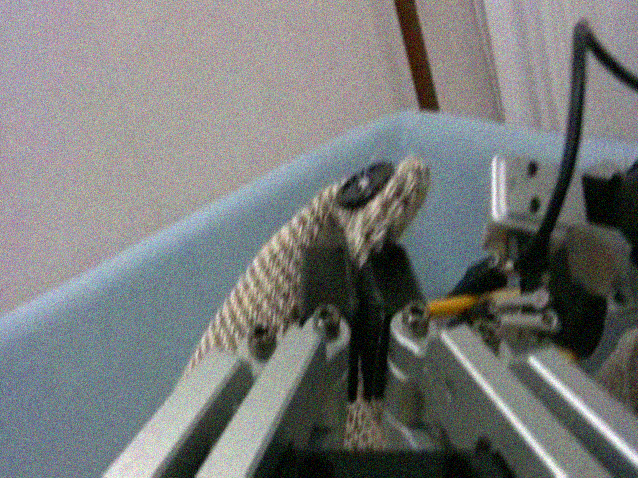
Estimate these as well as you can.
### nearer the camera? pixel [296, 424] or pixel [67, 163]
Pixel [296, 424].

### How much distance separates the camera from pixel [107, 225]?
Approximately 687 mm.

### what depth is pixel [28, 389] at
Approximately 528 mm.

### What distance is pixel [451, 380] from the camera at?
Approximately 79 mm.

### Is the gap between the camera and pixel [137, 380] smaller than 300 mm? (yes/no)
No.

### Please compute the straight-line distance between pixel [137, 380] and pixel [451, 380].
Approximately 648 mm.

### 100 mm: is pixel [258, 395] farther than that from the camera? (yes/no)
No.

